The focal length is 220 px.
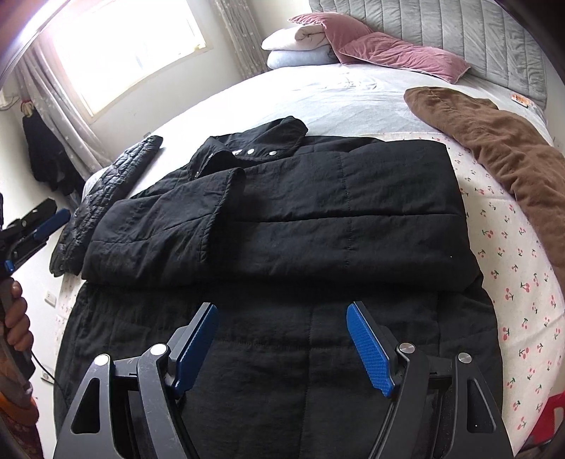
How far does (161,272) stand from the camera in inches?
9.69

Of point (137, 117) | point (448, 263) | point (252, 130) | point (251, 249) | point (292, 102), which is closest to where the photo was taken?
point (448, 263)

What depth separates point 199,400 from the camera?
165 millimetres

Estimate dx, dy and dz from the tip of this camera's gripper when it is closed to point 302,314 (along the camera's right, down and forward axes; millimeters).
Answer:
(17, 25, 65)

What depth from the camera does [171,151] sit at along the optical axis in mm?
627

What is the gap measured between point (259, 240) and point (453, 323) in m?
0.217

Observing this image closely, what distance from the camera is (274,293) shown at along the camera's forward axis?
213 mm

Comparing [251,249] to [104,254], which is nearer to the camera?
[251,249]

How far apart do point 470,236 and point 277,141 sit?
1.113 feet

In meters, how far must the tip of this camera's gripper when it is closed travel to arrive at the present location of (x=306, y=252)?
0.087

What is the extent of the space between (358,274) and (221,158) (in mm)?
306

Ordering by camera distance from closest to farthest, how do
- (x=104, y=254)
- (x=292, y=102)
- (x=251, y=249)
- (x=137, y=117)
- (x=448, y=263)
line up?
(x=448, y=263) < (x=251, y=249) < (x=104, y=254) < (x=292, y=102) < (x=137, y=117)

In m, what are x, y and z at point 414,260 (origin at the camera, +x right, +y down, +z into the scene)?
(0.116, 0.011, 0.167)

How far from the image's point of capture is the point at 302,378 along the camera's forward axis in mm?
162

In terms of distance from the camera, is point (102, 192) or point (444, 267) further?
point (102, 192)

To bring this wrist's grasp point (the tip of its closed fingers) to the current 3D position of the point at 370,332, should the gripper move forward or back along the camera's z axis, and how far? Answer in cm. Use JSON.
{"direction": "back", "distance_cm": 4.4}

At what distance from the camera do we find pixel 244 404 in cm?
15.6

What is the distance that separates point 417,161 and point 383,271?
0.503ft

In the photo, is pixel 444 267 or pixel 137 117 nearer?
pixel 444 267

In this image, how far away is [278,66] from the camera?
127.2 cm

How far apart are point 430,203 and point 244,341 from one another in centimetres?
23.2

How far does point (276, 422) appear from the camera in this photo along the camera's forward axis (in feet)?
0.463

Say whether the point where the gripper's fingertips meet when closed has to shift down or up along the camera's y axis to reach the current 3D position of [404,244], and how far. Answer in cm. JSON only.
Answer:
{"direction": "up", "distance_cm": 4.0}

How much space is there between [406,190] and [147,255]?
1.086 ft

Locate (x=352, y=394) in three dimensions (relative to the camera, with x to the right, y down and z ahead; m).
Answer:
(0.056, 0.119, 0.141)

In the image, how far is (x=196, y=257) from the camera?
9.09 inches

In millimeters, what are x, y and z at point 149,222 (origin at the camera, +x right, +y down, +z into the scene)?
(-218, -41, 305)
